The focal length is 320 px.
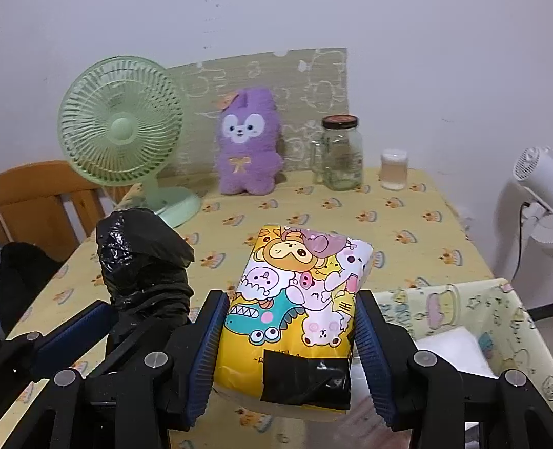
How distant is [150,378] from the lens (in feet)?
0.228

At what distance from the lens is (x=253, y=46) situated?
0.595 metres

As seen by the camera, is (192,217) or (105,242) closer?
(105,242)

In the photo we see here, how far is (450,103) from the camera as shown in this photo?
2.001 ft

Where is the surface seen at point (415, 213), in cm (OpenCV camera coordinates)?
(24.2, -1.8, 51.4)

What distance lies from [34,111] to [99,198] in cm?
35.1

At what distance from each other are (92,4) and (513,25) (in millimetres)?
1021

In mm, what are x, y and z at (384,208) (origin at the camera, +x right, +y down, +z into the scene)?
(193, -29, 542)

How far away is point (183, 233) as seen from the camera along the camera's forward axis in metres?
0.547

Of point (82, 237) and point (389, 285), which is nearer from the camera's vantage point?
point (389, 285)

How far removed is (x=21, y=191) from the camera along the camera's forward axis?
797mm

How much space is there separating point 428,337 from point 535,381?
0.111 meters

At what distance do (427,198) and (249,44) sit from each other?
483 millimetres

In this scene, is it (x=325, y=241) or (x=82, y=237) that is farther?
(x=82, y=237)

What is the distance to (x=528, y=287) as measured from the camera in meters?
0.876

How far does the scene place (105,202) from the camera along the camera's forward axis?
815 millimetres

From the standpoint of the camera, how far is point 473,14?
1.597 feet

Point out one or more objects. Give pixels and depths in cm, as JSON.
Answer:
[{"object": "cartoon-print soft pack", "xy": [298, 302], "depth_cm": 11.1}, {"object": "fabric bin", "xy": [523, 327], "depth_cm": 18.0}]
